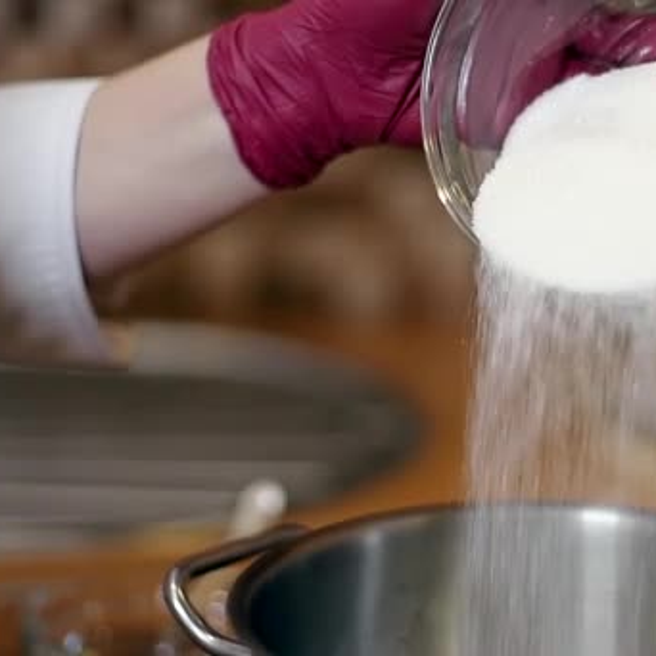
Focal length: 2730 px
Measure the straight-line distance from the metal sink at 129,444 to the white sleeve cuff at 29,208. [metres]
0.58

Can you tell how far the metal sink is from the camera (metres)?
1.94

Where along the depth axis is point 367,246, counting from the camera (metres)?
2.17

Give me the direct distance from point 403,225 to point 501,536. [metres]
0.95

